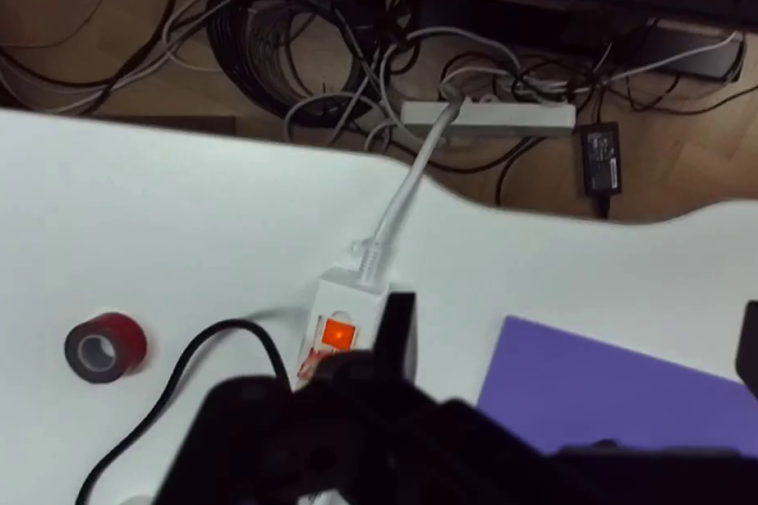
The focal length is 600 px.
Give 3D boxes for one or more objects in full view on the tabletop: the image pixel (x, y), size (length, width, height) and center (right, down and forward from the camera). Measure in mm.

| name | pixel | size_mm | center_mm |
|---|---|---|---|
| red tape roll | [106, 347] | [51, 48, 26] | [-210, 74, 515] |

